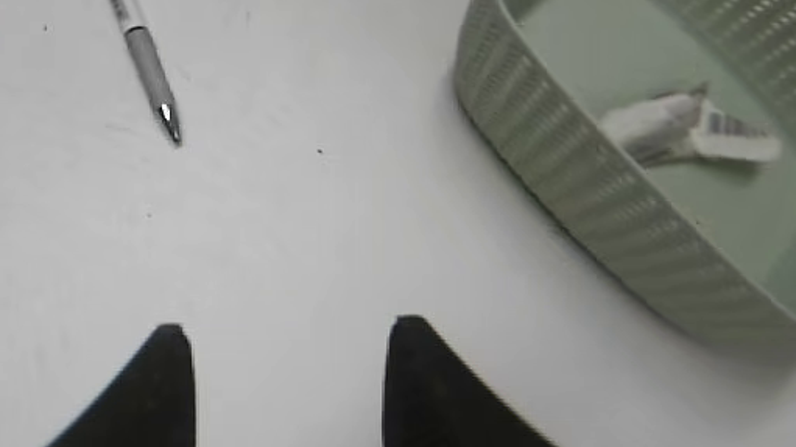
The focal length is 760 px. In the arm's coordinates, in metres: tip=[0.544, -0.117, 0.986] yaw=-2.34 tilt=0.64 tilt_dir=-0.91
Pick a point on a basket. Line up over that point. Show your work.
Basket: pixel (545, 154)
Spot straight below the gripper: (232, 380)
Gap right in the picture ≈ 0.125 m
Gap up in the picture ≈ 0.089 m
Picture right, in the arm's axes = (cos(yaw), sin(yaw)) = (cos(-2.34), sin(-2.34)) = (-0.696, -0.718)
Picture up, in the arm's axes = (-sin(yaw), cos(yaw)) = (0.718, -0.696)
Move = gap right · picture right + gap up · picture up = 0.125 · (-0.696, -0.718) + 0.089 · (0.718, -0.696) = (-0.023, -0.152) m
Goal = tip + move = (0.544, -0.117) + (-0.023, -0.152) = (0.521, -0.269) m
Length of the move = √((-0.023)² + (-0.152)²) = 0.154 m
Already lined up (within 0.02 m)? 0.154 ≥ 0.02, so no
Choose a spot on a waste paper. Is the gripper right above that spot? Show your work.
Waste paper: pixel (670, 130)
Spot straight below the gripper: (232, 380)
Gap right in the picture ≈ 0.196 m
Gap up in the picture ≈ 0.109 m
Picture right, in the arm's axes = (cos(yaw), sin(yaw)) = (cos(-2.34), sin(-2.34)) = (-0.696, -0.718)
Picture up, in the arm's axes = (-sin(yaw), cos(yaw)) = (0.718, -0.696)
Move = gap right · picture right + gap up · picture up = 0.196 · (-0.696, -0.718) + 0.109 · (0.718, -0.696) = (-0.058, -0.217) m
Goal = tip + move = (0.544, -0.117) + (-0.058, -0.217) = (0.486, -0.334) m
Length of the move = √((-0.058)² + (-0.217)²) = 0.225 m
Lined up (within 0.02 m)? 0.225 ≥ 0.02, so no
